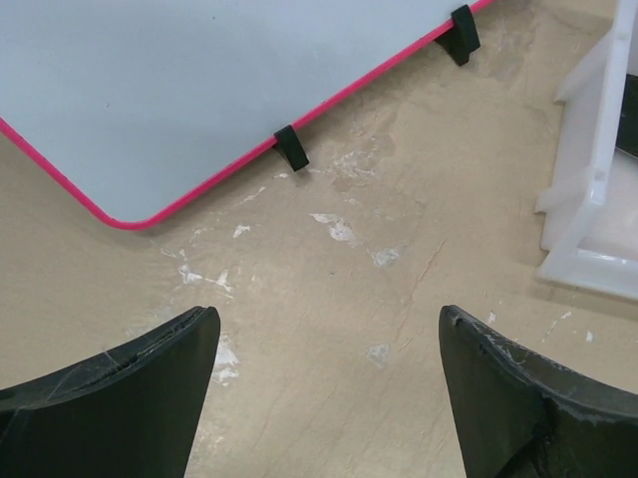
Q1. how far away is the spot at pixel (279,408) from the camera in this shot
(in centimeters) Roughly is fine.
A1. Approximately 30 cm

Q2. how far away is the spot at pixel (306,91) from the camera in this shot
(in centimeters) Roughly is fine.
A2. Approximately 29 cm

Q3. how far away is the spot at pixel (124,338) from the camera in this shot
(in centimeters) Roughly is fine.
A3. Approximately 31 cm

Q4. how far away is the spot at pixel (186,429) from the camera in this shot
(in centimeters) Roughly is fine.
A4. Approximately 12 cm

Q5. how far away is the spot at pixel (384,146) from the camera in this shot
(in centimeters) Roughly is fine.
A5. Approximately 32 cm

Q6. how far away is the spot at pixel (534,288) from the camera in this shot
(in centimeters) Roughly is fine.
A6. Approximately 30 cm

